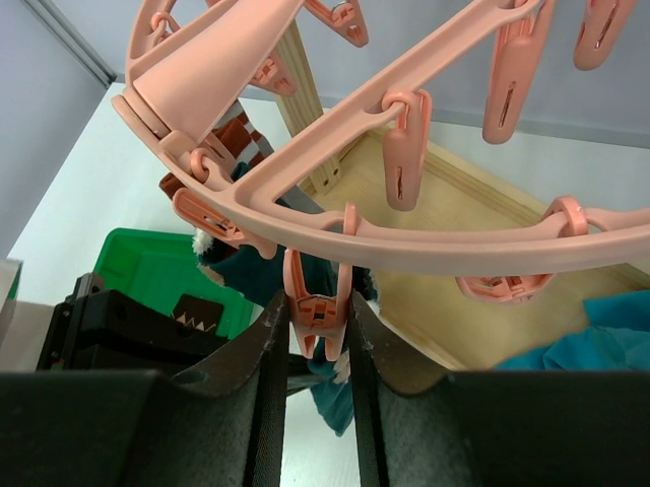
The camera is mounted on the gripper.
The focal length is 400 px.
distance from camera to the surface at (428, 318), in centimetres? 50.7 cm.
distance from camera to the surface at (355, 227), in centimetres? 11.4 cm.
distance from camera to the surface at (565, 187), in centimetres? 54.2 cm.
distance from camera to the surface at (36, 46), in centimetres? 71.5 cm.
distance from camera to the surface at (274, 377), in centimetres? 9.3 cm.
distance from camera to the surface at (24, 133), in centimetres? 73.2 cm.
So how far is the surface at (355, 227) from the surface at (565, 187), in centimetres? 54.2 cm.
